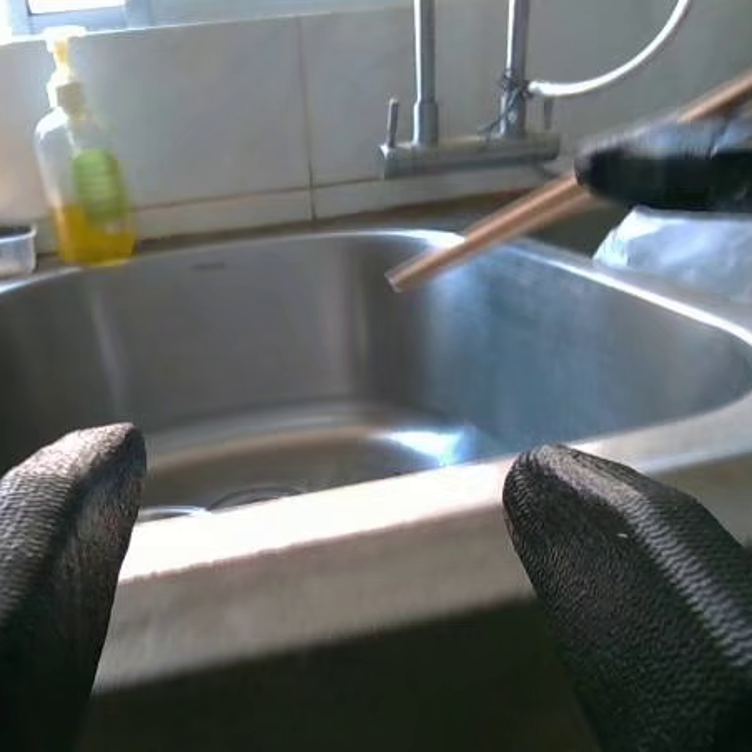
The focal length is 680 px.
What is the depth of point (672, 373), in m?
0.361
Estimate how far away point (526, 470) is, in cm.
9.8
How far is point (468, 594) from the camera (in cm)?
16.0
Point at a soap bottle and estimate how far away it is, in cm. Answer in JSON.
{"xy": [87, 195], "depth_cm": 56.8}
